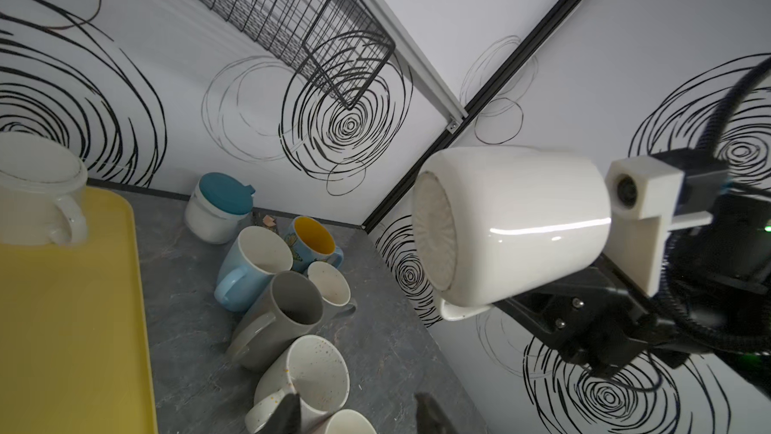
1. With the camera turning leftward, would whatever is at the centre of the current view leave the shot earlier or later than the light blue mug at [259, 256]?
A: later B: earlier
B
2. If you push the teal lid at [225, 191] sideways from its right side, as seen from the camera, does it move toward the gripper or away from the gripper?
A: away from the gripper B: toward the gripper
A
